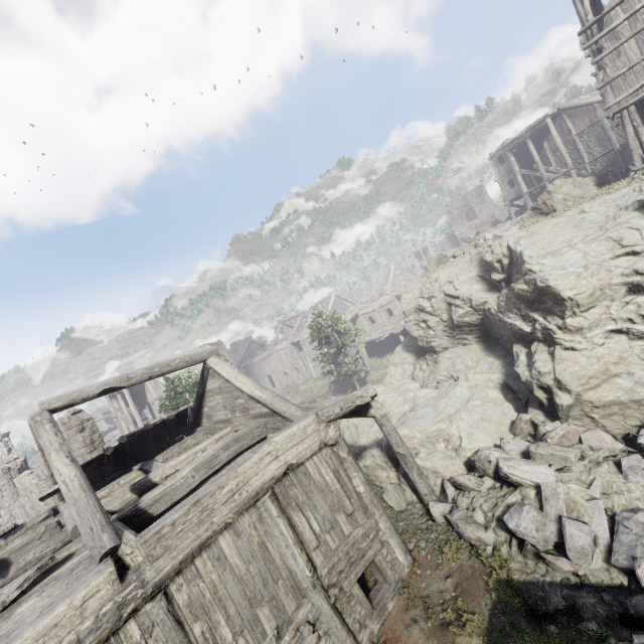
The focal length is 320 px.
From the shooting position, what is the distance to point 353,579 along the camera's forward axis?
734 cm

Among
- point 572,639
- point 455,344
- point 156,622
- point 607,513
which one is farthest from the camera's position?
point 455,344

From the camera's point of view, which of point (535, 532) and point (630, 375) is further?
point (630, 375)

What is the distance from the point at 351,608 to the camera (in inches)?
284

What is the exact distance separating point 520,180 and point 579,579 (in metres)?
38.1

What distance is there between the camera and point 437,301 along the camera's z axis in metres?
15.6

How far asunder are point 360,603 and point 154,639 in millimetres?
4455

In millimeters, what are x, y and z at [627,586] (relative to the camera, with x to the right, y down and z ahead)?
(5476, 4736, 5773)

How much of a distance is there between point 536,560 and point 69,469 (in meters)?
10.1

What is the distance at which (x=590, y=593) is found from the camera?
5.96 m

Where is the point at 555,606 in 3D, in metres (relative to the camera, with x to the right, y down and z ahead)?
(4.52, 5.49, 6.21)

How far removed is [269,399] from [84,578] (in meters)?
5.02

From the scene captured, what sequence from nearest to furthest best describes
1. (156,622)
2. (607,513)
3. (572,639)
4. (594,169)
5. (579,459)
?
(156,622)
(572,639)
(607,513)
(579,459)
(594,169)

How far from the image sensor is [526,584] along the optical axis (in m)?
6.74

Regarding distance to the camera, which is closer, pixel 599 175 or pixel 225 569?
pixel 225 569

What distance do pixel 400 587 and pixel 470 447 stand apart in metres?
4.66

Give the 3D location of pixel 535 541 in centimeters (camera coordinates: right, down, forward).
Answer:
(463, 476, 698)

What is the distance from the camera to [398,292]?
32.1 metres

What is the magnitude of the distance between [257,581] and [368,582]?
4.25 metres

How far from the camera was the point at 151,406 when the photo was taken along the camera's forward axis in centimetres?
3316

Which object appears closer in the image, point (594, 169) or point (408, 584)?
point (408, 584)

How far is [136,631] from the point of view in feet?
16.2

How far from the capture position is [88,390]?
919 centimetres
